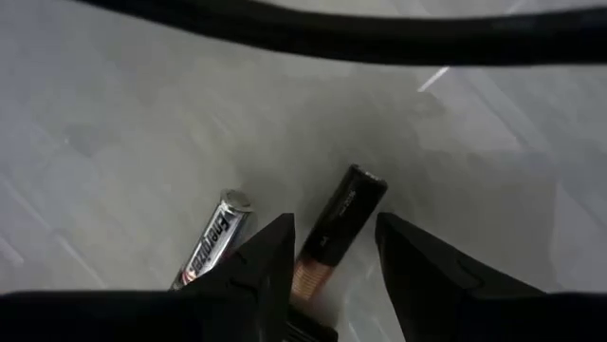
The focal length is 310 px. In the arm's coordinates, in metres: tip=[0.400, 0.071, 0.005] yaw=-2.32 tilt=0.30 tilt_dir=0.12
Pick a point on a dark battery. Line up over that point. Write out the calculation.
Dark battery: at (343, 214)
Spot straight below the gripper: (333, 227)
Error right in the picture: about 0.005 m
Error up in the picture: about 0.010 m
Picture right, in the arm's axes = (cos(yaw), sin(yaw)) = (cos(-2.32), sin(-2.32)) = (-0.681, -0.732)
Picture up, in the arm's axes = (-sin(yaw), cos(yaw)) = (0.732, -0.681)
Move = error right * picture right + error up * picture up = 0.005 * (-0.681, -0.732) + 0.010 * (0.732, -0.681) = (0.004, -0.010) m
New position = tip + move = (0.400, 0.071) + (0.004, -0.010) = (0.404, 0.061) m
Distance to move = sqrt(0.004^2 + (-0.010)^2) = 0.011 m
Lined up before moving (within 0.02 m)? 0.011 < 0.02, so yes
